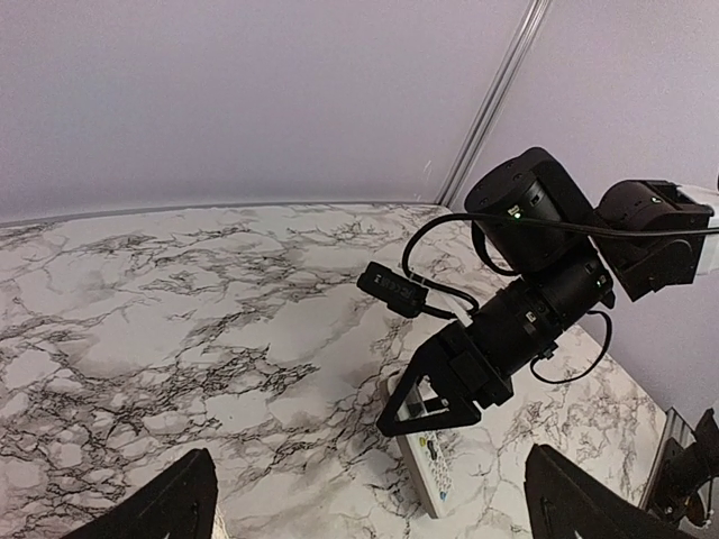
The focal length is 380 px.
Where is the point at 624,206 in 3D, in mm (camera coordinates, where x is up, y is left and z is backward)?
(50, -182, -223)

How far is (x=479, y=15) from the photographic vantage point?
0.617 metres

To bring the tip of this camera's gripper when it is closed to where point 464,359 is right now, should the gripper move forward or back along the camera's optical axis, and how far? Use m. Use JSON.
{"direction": "forward", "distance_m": 0.144}

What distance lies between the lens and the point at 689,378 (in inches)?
21.13

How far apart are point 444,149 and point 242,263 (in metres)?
0.565

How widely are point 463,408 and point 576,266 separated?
0.407ft

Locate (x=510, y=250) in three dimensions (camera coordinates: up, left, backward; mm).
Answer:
(17, -91, -229)

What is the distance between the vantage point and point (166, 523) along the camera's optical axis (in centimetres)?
6.6

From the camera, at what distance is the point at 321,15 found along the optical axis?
1.549ft

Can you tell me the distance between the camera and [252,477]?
0.267 metres

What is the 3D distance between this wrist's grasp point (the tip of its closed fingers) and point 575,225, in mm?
192

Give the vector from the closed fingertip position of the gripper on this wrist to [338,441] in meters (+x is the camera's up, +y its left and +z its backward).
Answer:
(-0.097, 0.026, -0.231)

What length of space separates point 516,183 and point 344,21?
463 millimetres

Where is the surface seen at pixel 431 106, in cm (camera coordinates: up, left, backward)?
(35.3, -13.5, -72.2)

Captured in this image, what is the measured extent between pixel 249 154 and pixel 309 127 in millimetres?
111

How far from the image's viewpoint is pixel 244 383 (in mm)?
338

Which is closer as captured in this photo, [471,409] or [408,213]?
[471,409]

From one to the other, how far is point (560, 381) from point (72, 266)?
65.5 centimetres

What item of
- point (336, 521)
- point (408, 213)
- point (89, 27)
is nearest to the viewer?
point (336, 521)

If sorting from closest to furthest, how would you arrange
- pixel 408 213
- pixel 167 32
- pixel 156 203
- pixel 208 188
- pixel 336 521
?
pixel 336 521 → pixel 167 32 → pixel 156 203 → pixel 208 188 → pixel 408 213

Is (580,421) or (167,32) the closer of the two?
(167,32)

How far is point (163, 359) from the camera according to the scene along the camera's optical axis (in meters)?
0.320

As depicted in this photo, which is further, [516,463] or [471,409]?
[516,463]

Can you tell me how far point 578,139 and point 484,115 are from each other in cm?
23.3

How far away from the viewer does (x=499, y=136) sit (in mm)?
819

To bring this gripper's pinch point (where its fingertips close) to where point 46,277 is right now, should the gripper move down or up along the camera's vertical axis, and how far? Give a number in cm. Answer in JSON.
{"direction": "up", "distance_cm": 5.3}

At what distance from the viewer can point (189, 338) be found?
35.1 cm
